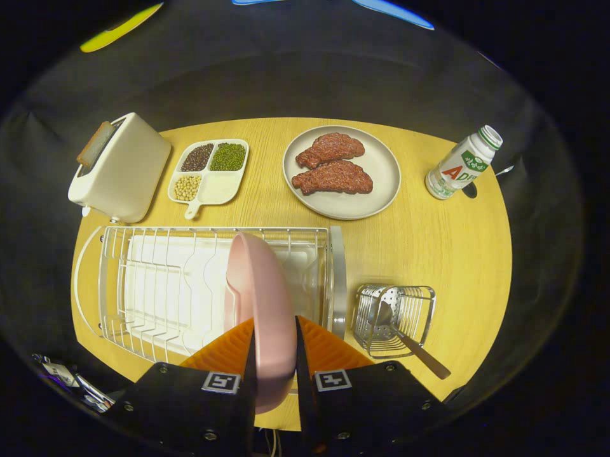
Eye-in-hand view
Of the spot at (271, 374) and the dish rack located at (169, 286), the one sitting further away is the dish rack located at (169, 286).
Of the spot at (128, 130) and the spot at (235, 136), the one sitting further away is the spot at (235, 136).
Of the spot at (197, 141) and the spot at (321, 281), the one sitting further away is the spot at (197, 141).
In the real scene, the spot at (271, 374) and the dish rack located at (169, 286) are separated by thirty-three centimetres, point to point.
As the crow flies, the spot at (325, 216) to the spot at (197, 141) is thirty-nine centimetres.
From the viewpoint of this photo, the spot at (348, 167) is thirty-five centimetres away.
